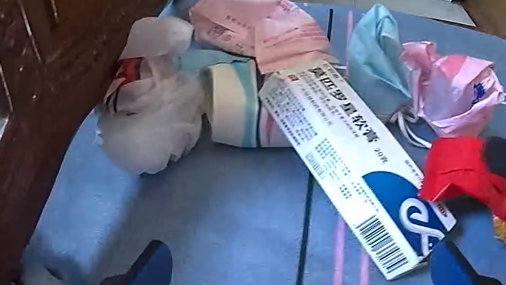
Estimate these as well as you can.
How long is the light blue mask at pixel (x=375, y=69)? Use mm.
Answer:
Approximately 79 millimetres.
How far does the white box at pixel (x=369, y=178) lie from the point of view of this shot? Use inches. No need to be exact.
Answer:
Somewhere near 7 inches.
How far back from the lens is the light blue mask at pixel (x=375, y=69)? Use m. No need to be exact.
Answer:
About 0.23 metres.
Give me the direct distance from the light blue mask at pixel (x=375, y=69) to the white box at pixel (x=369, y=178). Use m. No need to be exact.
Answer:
About 0.09 metres.
